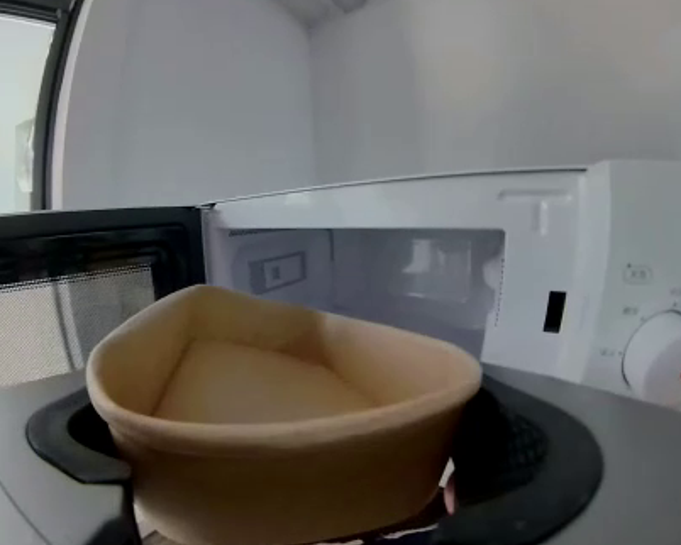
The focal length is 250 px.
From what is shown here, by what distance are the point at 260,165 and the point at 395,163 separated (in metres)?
0.552

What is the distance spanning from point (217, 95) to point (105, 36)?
14.76 inches

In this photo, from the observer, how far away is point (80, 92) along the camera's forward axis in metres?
0.279

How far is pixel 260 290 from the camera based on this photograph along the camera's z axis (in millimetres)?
367

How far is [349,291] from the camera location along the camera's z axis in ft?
1.665

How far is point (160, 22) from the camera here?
1.272 feet

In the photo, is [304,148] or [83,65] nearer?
[83,65]

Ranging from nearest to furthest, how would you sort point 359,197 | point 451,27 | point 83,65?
point 359,197 → point 83,65 → point 451,27

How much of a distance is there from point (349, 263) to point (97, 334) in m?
0.409

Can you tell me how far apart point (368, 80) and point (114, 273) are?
3.971 ft

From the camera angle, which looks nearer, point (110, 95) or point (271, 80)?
point (110, 95)

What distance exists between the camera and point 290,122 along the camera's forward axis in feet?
3.183

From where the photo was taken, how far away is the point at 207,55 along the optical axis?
0.554 m

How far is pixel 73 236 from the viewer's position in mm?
152

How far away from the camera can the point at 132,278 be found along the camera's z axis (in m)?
0.213

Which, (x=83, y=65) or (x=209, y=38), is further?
(x=209, y=38)

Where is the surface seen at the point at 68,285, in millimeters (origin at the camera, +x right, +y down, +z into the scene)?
(-250, 20, 158)

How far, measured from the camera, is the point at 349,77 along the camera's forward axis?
994 millimetres

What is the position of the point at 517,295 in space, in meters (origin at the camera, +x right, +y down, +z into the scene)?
(0.102, 0.015, 0.137)

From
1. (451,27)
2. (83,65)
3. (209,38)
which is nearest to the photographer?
(83,65)

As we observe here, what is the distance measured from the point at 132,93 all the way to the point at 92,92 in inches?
4.14

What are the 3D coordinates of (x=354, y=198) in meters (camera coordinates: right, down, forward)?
(0.011, -0.051, 0.175)

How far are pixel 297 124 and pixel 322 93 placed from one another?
24.5 centimetres
